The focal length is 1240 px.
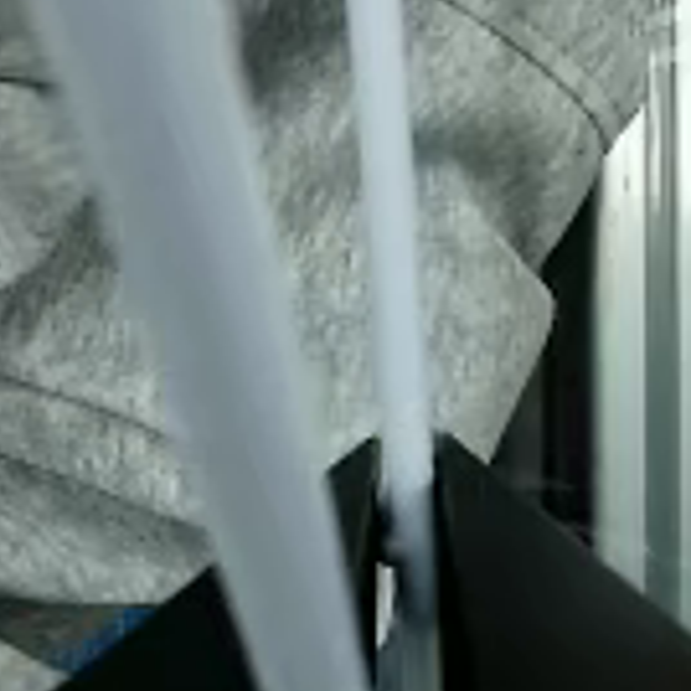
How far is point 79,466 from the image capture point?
22.4 centimetres

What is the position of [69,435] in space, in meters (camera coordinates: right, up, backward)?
(-0.049, -0.016, -0.223)

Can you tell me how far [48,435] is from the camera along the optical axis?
0.734 ft

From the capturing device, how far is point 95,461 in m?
0.223

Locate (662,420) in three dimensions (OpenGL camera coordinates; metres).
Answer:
(0.075, -0.018, -0.292)

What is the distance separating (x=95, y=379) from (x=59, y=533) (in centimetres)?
3.2

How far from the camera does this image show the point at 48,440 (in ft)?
0.735

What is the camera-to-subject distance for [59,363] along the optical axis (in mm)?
219

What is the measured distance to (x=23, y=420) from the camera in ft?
0.736

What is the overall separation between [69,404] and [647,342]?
5.40 inches

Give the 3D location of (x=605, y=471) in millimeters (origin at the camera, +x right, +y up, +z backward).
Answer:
(61, -30, -290)

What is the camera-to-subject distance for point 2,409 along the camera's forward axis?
8.86 inches

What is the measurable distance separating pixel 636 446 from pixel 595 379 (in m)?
0.020

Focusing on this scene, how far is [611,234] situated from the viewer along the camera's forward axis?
0.928 ft

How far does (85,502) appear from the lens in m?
0.230
